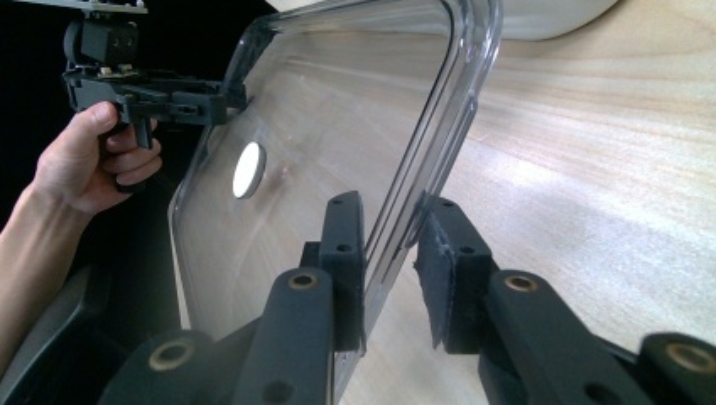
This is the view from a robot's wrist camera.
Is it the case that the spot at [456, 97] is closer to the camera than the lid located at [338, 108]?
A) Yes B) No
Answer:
A) Yes
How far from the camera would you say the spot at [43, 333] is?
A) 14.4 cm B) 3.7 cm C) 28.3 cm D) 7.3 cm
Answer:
C) 28.3 cm
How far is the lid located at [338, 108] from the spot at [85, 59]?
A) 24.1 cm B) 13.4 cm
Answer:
A) 24.1 cm
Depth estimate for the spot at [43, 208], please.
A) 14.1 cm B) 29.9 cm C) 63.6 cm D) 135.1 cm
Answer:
B) 29.9 cm
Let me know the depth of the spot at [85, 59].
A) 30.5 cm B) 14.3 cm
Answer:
A) 30.5 cm
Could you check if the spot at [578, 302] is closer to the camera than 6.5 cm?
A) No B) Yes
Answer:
A) No
